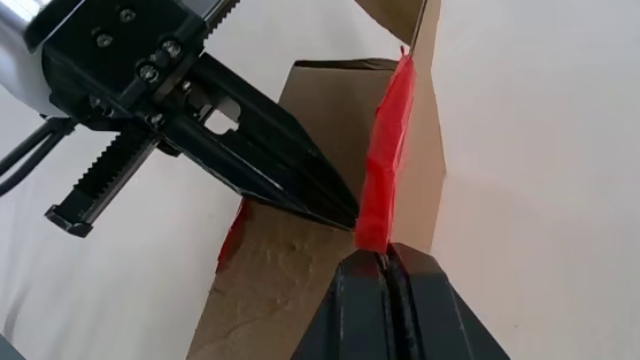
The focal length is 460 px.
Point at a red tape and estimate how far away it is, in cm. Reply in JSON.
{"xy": [385, 160], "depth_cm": 9.5}
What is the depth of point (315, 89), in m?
0.179
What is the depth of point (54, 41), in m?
0.122
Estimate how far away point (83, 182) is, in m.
0.156
